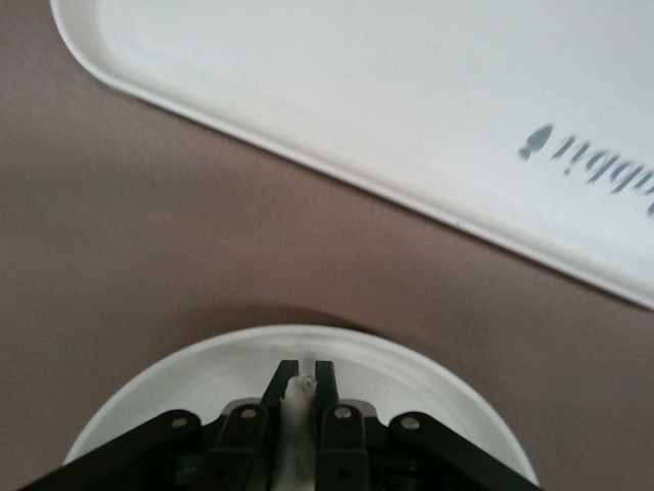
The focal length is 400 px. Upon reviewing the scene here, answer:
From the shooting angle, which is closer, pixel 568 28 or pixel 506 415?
pixel 568 28

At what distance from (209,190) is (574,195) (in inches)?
5.79

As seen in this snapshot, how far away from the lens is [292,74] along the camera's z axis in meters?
0.15

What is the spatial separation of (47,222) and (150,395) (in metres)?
0.08

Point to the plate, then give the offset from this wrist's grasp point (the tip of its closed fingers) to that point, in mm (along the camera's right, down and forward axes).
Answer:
[195, 394], offset (-47, -1, 3)

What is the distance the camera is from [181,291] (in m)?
0.17

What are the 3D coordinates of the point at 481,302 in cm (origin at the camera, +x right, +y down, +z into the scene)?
(6.4, 2.2, 16.6)

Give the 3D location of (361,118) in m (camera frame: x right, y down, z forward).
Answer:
(0.012, -0.051, 0.154)

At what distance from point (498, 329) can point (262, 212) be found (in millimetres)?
111

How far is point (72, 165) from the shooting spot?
6.27 inches

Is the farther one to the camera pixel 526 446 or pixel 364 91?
pixel 526 446

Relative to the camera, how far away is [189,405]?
168 millimetres

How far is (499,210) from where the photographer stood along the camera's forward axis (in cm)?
15.8

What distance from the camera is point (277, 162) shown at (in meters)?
0.16

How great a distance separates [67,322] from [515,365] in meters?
0.19

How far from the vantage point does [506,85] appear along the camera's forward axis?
0.499 ft

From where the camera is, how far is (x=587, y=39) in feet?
0.49

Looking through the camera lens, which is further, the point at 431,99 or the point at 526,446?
the point at 526,446
